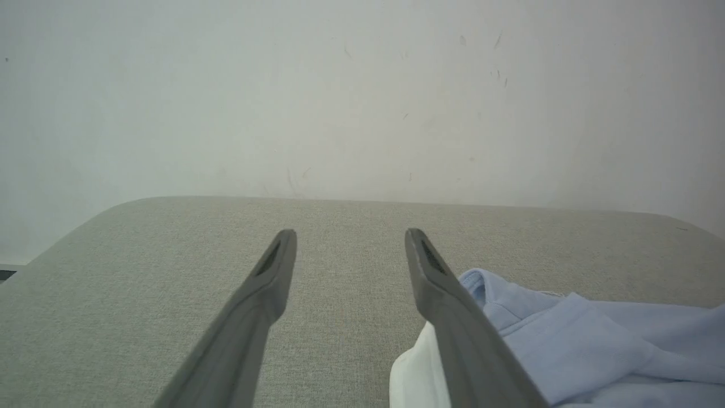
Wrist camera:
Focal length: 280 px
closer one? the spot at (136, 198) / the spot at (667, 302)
the spot at (667, 302)

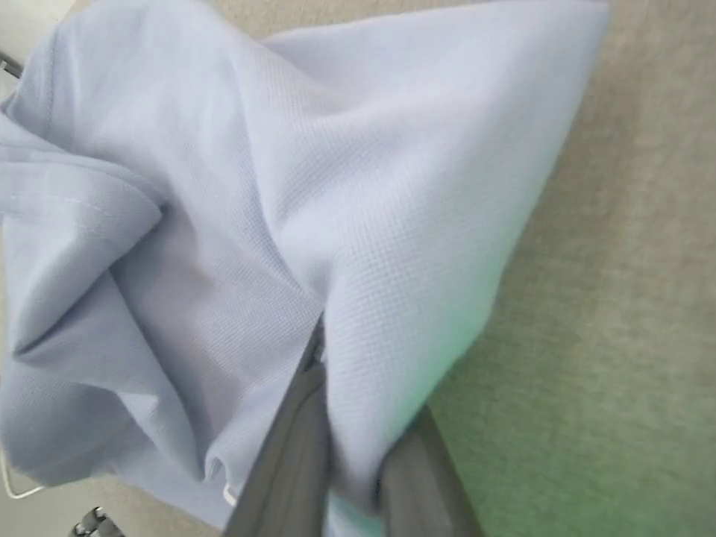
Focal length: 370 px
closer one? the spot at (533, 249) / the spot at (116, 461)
the spot at (533, 249)

